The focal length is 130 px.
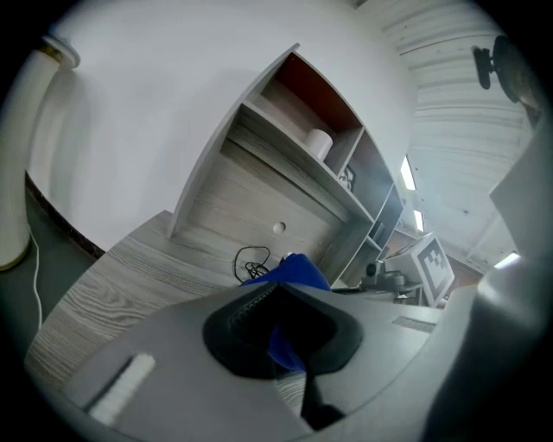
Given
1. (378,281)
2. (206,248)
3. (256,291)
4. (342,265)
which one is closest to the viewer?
(256,291)

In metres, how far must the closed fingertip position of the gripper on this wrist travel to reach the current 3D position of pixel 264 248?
0.395

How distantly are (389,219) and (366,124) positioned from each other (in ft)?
1.782

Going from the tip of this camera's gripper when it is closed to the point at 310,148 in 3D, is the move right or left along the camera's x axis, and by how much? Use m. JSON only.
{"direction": "right", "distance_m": 0.088}

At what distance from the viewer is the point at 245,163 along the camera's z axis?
0.378 metres

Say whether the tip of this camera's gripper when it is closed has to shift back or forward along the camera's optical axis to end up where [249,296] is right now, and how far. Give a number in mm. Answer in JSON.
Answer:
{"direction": "back", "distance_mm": 29}

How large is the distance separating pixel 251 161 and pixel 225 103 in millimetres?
203

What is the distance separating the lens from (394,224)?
589 millimetres

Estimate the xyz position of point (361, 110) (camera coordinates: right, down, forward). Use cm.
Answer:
(42.7, -54.9, 46.1)

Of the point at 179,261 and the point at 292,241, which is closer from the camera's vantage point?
the point at 179,261

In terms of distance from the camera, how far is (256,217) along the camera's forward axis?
45.0 cm

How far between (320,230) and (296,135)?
1.330 feet

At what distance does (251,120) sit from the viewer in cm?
26.8

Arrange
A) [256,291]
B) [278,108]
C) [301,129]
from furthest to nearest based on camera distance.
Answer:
[301,129] > [278,108] > [256,291]

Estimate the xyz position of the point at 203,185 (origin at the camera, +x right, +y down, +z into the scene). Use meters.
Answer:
(-0.217, -0.105, 0.355)

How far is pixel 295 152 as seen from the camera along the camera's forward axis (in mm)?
324

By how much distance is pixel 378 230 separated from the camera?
0.598m

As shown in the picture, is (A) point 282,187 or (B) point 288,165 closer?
(B) point 288,165

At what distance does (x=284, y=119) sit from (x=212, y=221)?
0.414 meters

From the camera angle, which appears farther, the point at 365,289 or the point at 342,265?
the point at 342,265

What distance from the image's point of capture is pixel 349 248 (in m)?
0.530

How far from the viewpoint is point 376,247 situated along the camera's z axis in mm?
569

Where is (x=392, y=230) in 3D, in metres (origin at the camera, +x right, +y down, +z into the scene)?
(0.660, 0.058, 0.589)

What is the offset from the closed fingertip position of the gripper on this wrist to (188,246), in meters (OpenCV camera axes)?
(-0.213, 0.009, 0.160)

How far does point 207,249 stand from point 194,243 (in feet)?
0.120

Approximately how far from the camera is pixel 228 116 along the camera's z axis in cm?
21.0

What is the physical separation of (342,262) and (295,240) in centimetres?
23.6
